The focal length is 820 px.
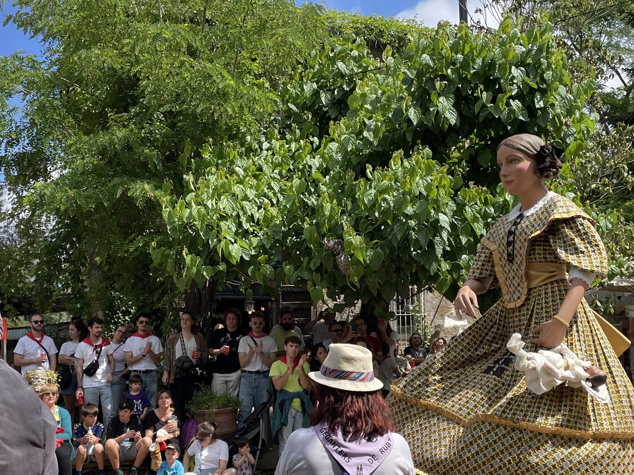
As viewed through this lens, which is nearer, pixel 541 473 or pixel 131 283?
pixel 541 473

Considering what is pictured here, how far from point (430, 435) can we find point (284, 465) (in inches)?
62.0

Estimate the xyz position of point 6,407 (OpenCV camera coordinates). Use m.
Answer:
(-1.54, 0.84, 3.98)

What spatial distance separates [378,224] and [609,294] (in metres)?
8.65

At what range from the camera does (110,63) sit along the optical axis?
33.9 feet

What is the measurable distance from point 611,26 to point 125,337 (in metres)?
21.6

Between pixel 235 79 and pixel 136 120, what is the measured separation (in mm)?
1386

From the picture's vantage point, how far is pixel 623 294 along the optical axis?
14.8 metres

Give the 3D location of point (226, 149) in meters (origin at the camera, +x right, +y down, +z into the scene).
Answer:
(-1.02, -0.99, 9.25)

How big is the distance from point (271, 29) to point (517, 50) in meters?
4.15

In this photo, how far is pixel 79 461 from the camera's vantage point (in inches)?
354

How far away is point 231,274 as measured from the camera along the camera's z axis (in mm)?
9823

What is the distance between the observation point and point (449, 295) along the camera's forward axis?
26.9ft

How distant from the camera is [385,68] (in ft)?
32.1

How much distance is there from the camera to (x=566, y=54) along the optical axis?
20257 millimetres

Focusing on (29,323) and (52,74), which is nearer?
(52,74)

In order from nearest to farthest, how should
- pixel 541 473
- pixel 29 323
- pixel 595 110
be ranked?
1. pixel 541 473
2. pixel 29 323
3. pixel 595 110

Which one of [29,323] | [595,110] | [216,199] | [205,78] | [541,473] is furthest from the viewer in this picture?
[595,110]

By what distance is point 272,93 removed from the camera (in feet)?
33.8

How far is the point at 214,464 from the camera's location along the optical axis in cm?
861

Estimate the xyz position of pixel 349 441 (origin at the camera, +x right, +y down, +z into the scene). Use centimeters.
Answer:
(11, 68, 268)

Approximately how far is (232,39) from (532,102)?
443 centimetres

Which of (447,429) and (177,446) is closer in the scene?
(447,429)
